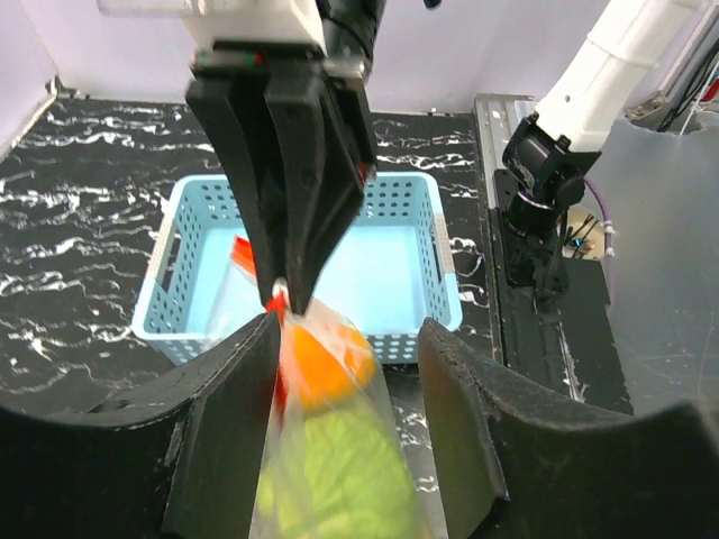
how far is the light-blue basket @ [388, 277] off the gripper centerline, left or right? Answer: Approximately 0.043 m right.
How far left/right must the TCP travel to sit in line with the light-green ball @ [335, 482]? Answer: Something like 0.007 m left.
How far forward until the jaws are level with the light-blue basket @ [388, 277]? Answer: The light-blue basket @ [388, 277]: 0.247 m.
